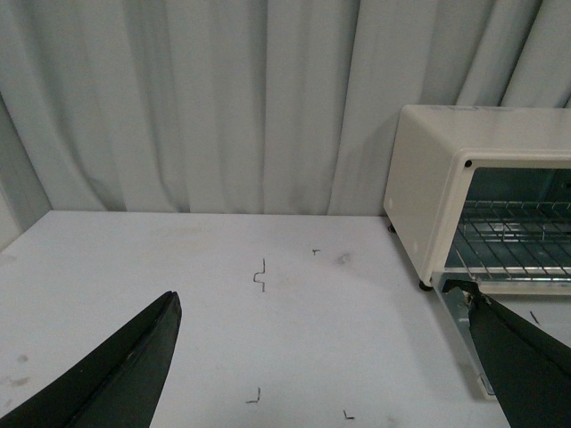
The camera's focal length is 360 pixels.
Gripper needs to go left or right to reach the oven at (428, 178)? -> right
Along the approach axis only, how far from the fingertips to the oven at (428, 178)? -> 31.4 centimeters
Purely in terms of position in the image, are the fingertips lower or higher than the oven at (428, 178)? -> lower
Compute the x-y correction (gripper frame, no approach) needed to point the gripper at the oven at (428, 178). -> right by 16.3 centimeters, then down by 10.1 centimeters
